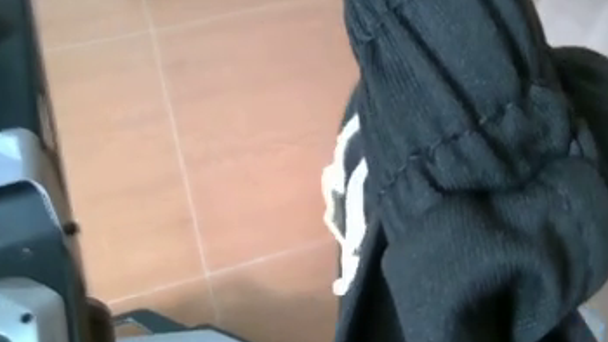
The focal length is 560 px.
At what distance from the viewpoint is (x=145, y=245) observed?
4.473 ft

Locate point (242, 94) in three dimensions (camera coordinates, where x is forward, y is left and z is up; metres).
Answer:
(1.625, 0.161, 0.208)

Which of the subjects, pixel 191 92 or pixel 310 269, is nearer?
pixel 310 269

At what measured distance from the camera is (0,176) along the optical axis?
1.453ft

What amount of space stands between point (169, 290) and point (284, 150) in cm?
46.4

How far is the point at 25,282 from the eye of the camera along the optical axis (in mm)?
419

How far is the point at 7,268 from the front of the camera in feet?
1.415

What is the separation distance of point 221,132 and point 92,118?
0.332m

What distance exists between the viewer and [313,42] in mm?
1740

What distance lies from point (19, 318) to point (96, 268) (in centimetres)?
98.0

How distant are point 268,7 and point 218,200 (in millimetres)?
709

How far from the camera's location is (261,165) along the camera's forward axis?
58.67 inches

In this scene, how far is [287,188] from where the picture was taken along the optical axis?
145.2 cm

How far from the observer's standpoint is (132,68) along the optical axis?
167.9 cm

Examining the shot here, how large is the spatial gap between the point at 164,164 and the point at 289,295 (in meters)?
0.482

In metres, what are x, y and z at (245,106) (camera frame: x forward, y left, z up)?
(1.600, 0.150, 0.173)

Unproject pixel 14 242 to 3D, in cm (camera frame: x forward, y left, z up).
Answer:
(44.2, 20.7, -5.3)

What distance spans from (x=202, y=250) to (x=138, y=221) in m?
0.173

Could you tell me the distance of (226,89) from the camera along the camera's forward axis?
163.7 centimetres
